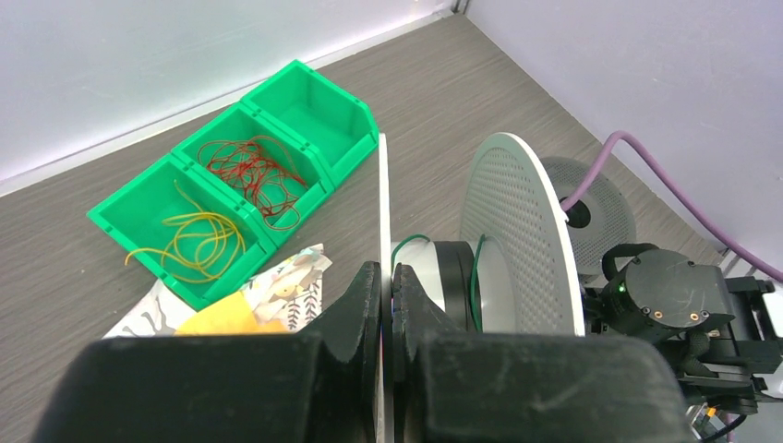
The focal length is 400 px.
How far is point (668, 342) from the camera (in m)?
0.319
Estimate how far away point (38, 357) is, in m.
0.454
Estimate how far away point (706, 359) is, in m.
0.309
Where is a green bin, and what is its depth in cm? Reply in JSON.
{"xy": [346, 138], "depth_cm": 66.4}
